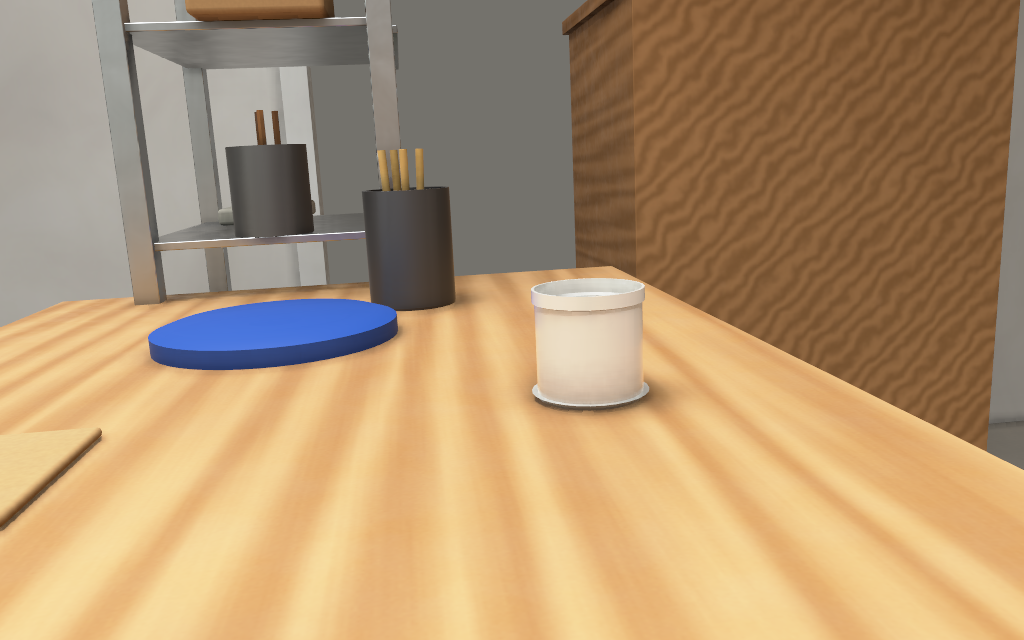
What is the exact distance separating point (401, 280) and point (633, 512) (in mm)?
639

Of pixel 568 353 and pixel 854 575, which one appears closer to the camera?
pixel 854 575

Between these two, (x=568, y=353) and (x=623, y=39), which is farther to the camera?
(x=623, y=39)

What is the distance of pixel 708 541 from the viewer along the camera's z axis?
38.5cm

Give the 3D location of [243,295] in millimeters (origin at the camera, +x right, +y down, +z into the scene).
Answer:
(-401, -37, 1203)

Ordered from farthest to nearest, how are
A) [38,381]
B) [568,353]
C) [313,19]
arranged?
1. [313,19]
2. [38,381]
3. [568,353]

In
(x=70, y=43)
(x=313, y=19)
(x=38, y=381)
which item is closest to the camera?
(x=38, y=381)

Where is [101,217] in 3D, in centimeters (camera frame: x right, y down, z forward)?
(-109.6, -27.4, 215.2)

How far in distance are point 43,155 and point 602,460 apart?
212.1 centimetres

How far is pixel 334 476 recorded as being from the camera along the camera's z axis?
1.598 ft

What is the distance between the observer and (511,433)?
0.548m

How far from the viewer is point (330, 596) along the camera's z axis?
352 millimetres

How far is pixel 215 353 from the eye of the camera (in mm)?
757

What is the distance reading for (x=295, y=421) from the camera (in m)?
0.596

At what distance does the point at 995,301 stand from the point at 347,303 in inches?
62.12

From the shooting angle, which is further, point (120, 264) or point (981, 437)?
point (120, 264)

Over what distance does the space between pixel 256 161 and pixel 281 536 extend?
2.763 feet

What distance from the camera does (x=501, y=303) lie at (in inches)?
40.83

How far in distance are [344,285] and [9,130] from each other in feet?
4.581

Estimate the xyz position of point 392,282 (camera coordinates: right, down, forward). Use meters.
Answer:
(-0.150, -0.047, 1.010)

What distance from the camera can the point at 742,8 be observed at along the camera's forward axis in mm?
1638

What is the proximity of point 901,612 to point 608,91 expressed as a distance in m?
1.643

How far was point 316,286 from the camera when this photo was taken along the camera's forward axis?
1.259m
